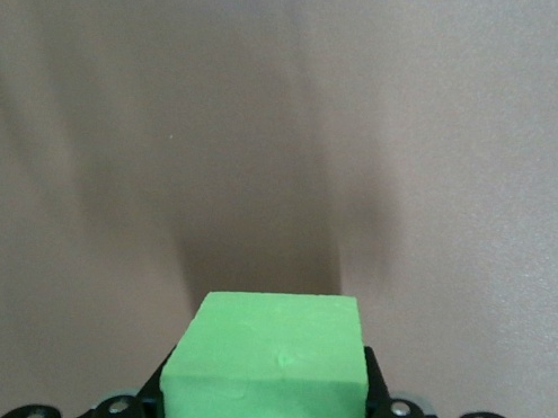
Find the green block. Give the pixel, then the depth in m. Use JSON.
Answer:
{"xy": [266, 384], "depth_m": 0.119}

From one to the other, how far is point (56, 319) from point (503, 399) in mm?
232

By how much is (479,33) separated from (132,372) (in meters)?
0.234

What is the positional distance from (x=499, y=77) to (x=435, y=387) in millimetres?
137

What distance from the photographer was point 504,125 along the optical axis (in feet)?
0.554

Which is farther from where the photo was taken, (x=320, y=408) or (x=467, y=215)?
(x=467, y=215)

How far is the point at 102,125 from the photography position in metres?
0.218

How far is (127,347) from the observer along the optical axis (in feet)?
0.777

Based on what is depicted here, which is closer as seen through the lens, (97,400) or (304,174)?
(304,174)

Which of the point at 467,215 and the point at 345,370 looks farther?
the point at 467,215

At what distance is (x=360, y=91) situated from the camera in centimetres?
18.2

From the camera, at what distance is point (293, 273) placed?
8.02 inches

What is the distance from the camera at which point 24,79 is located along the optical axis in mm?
226

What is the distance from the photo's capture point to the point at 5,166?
0.238 meters

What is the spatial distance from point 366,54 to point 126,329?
0.597ft

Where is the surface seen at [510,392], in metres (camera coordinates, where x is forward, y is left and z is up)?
(0.186, -0.102, -0.081)

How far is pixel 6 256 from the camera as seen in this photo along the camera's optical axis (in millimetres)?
248

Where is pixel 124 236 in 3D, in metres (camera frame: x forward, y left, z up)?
(0.225, 0.078, -0.014)
